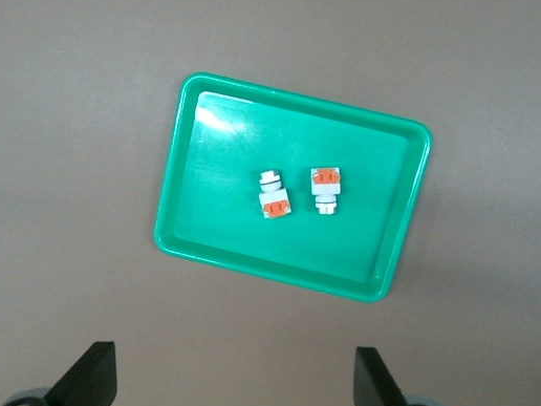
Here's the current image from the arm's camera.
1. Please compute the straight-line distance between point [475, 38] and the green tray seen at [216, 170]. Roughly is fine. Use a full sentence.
Measured in 3D, the distance from point [475, 38] to the green tray seen at [216, 170] is 15 in.
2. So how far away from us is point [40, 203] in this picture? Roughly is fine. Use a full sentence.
The camera's distance to point [40, 203] comes out to 23 in.
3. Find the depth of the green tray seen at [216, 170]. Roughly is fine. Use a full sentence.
In this image, the depth of the green tray seen at [216, 170] is roughly 23 in.
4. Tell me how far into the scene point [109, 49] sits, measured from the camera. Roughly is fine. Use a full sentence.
From the lens, point [109, 49] is about 22 in away.
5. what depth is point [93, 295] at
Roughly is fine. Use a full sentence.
Point [93, 295] appears at a camera distance of 24 in.
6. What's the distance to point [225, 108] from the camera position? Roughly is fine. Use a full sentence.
Judging by eye, point [225, 108] is 22 in from the camera.
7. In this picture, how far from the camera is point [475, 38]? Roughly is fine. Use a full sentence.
The depth of point [475, 38] is 21 in.
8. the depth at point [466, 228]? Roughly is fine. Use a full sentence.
Judging by eye, point [466, 228] is 23 in from the camera.
